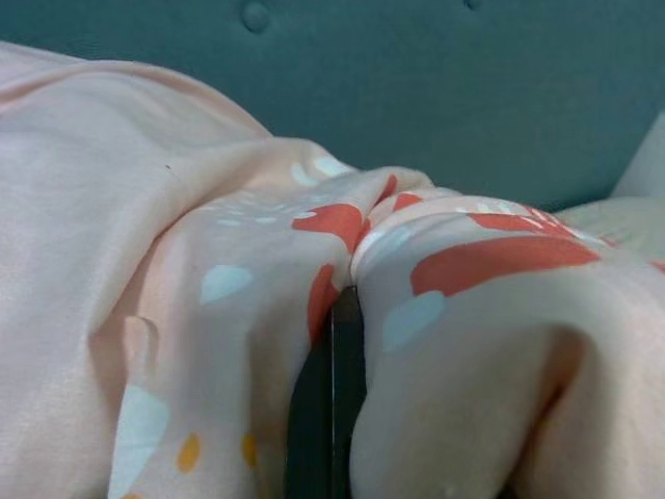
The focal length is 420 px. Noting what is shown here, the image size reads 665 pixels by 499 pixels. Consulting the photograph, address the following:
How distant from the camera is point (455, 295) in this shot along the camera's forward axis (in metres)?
0.066

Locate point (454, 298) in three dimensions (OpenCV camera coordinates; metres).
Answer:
(0.019, 0.008, 0.066)

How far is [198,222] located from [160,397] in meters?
0.050

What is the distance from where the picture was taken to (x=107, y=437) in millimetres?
75

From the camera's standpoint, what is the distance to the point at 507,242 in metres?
0.071

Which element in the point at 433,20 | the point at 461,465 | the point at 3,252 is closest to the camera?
the point at 461,465

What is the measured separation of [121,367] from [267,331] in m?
0.030

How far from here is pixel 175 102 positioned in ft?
0.627

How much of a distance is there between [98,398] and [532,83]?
498 mm

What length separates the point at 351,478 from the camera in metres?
0.061

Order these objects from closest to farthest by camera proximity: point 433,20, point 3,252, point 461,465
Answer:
point 461,465
point 3,252
point 433,20

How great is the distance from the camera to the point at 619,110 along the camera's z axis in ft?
1.786

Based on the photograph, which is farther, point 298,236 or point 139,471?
point 298,236

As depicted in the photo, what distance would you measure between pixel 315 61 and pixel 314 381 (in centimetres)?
32.5

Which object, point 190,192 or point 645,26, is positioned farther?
point 645,26

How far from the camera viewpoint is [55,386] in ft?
0.247

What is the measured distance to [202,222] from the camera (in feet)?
0.359

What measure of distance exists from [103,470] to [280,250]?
0.051 meters

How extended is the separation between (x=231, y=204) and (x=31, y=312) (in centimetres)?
5.8

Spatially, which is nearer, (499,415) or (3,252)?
(499,415)

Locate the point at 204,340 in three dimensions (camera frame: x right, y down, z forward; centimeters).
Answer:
(-2.3, 1.7, 7.5)

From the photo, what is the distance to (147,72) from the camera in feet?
0.653

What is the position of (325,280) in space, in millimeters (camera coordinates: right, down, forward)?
(-2, 8, 89)
